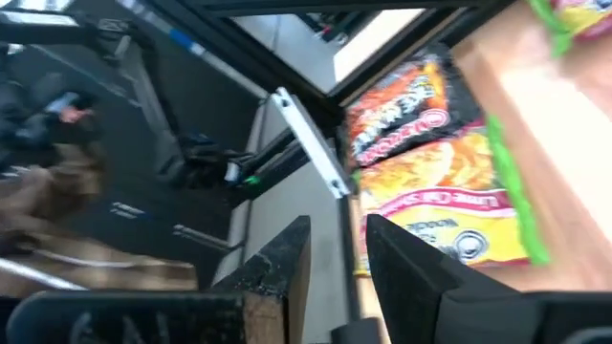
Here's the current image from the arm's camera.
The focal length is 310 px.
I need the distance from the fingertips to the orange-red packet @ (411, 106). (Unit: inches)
9.1 in away.
